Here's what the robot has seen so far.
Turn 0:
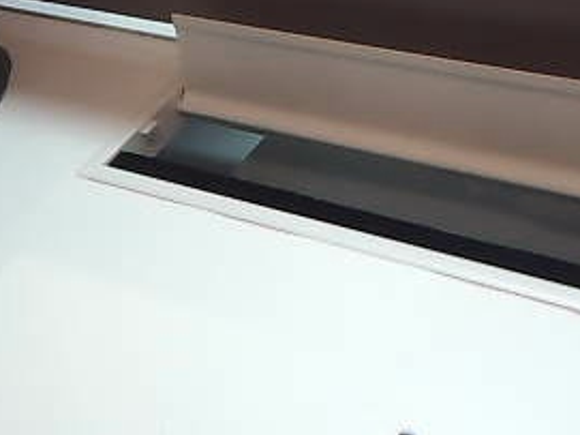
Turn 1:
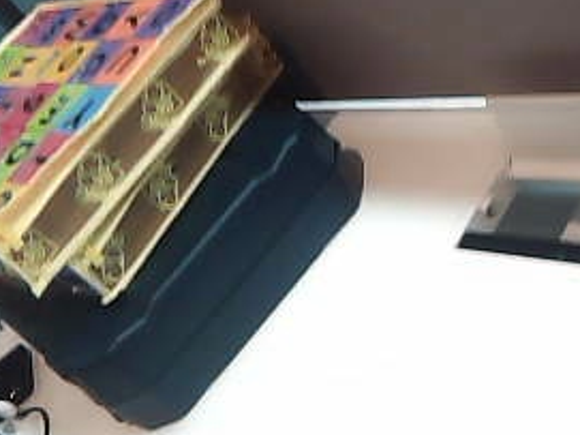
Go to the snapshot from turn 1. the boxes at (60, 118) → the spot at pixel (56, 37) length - 17.3 cm.
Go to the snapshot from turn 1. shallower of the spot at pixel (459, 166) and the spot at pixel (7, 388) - The spot at pixel (459, 166).
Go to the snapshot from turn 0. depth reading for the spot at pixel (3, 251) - 58.7 cm.
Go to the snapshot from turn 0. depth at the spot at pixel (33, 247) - 58.5 cm.
